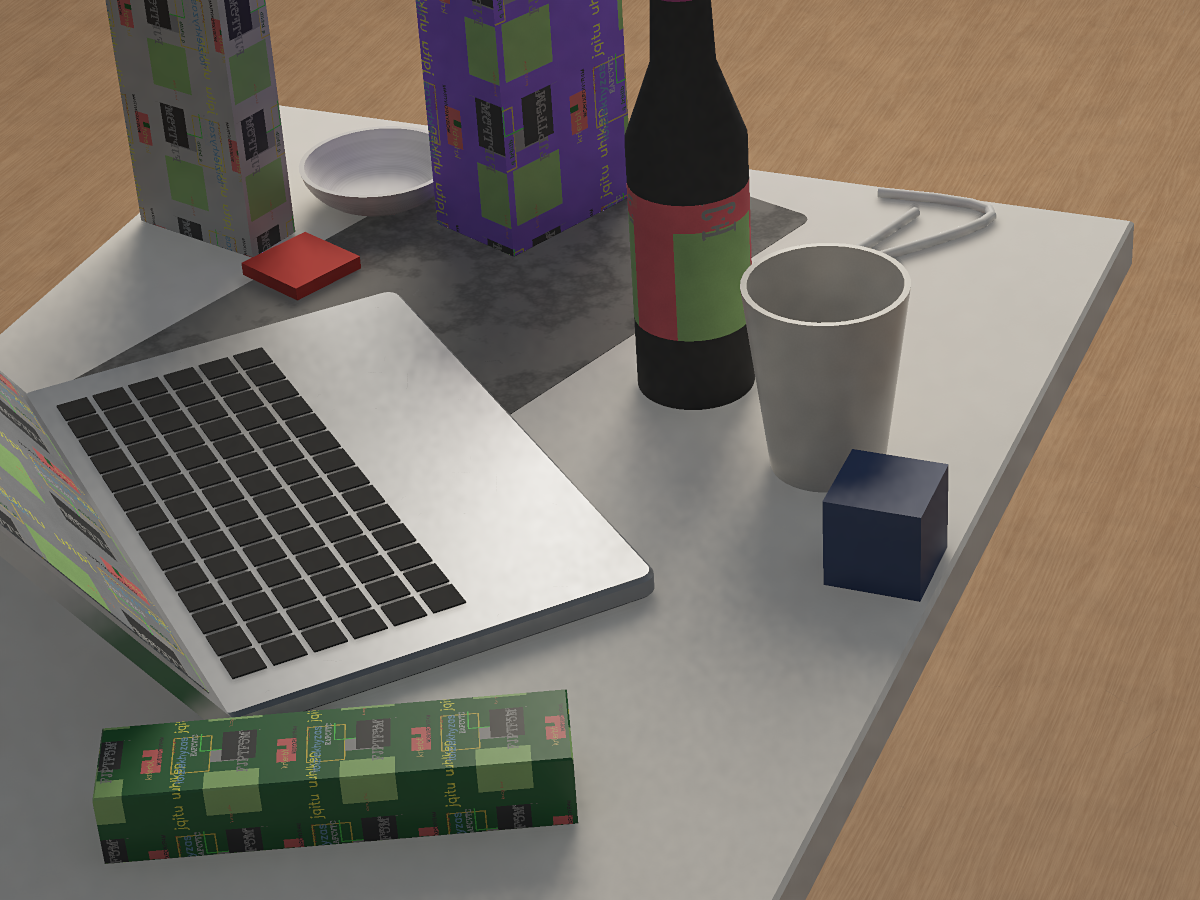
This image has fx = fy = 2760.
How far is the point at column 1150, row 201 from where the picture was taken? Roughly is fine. 12 feet
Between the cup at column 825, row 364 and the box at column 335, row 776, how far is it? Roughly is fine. 1 foot
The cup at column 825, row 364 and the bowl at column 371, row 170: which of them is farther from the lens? The bowl
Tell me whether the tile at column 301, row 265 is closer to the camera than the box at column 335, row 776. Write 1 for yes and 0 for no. 0
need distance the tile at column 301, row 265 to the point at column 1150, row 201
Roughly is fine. 7 feet
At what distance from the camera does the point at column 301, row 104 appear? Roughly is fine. 13 feet
